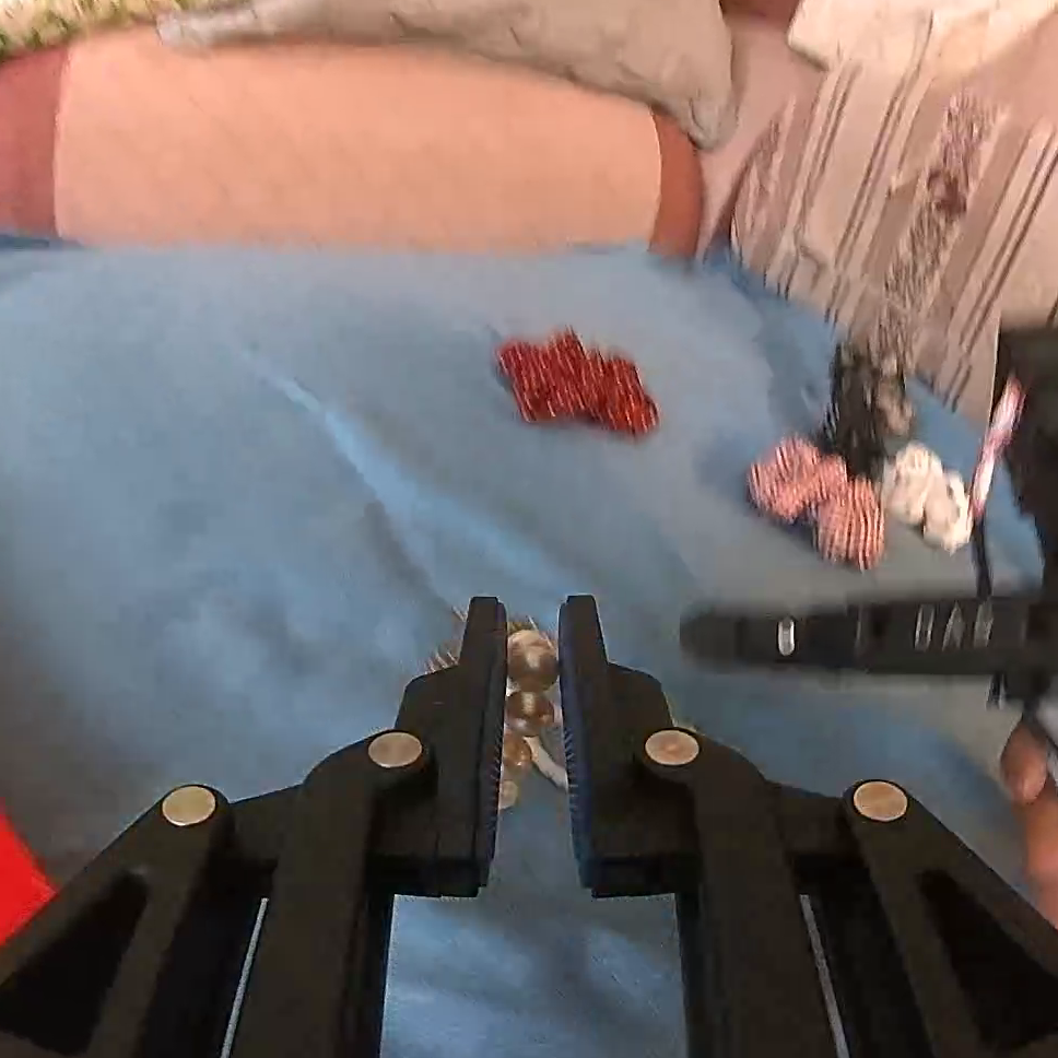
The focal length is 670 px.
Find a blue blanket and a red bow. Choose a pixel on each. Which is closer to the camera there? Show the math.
Blue blanket: at (184, 504), depth ≈ 25.7 cm
Red bow: at (560, 380), depth ≈ 38.9 cm
Depths: 25.7 < 38.9
Answer: blue blanket
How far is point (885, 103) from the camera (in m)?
0.605
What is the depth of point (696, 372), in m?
0.517
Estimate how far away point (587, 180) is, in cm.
68.3
